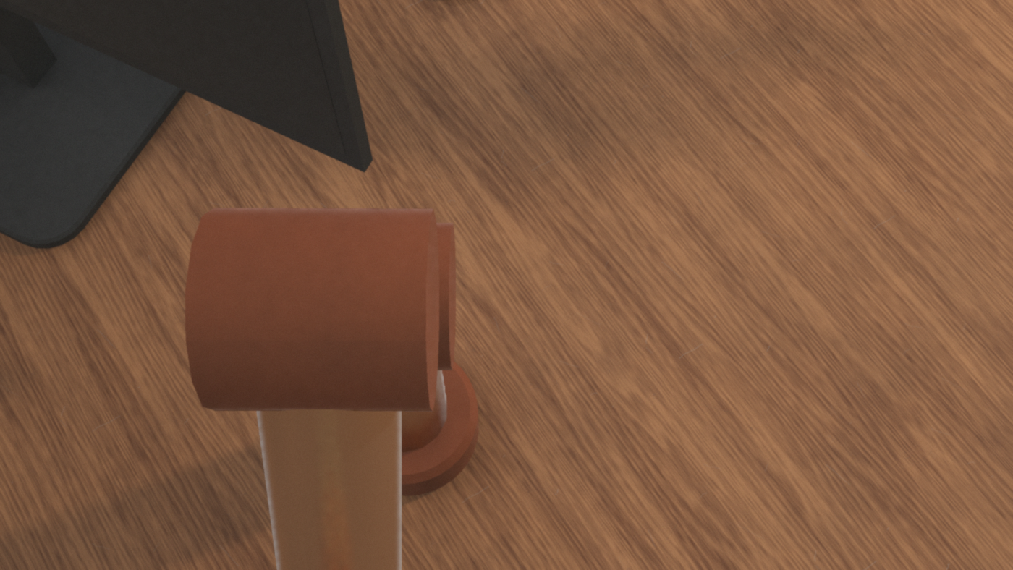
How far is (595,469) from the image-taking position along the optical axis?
1.982ft

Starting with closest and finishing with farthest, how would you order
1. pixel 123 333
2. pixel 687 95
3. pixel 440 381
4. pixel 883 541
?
1. pixel 440 381
2. pixel 883 541
3. pixel 123 333
4. pixel 687 95

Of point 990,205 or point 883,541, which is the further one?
point 990,205

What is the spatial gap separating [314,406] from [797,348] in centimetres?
39.6

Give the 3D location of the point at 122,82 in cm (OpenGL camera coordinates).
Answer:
(-24.5, 12.9, -69.4)

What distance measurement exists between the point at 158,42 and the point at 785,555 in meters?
0.416

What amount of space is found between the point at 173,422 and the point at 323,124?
21.3 centimetres

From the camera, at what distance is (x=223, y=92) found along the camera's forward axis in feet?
1.738

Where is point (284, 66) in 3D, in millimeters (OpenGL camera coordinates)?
(-97, 96, -475)

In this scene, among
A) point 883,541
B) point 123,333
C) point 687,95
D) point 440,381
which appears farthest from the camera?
point 687,95

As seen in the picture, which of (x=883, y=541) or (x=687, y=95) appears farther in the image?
(x=687, y=95)

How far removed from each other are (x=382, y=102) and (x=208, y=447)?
0.244 m

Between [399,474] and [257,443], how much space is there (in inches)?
10.54

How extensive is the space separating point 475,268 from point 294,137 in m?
0.158

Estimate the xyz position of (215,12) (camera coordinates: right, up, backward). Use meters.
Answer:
(-0.124, 0.116, -0.463)

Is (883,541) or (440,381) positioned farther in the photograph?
(883,541)

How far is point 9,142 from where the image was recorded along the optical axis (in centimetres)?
67.6

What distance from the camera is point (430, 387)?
308mm

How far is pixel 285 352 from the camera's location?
292 millimetres

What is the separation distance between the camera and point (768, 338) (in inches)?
25.04

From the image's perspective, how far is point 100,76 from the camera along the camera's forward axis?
69.6 cm

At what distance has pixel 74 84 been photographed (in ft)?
2.275

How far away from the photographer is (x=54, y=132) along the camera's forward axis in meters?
0.679
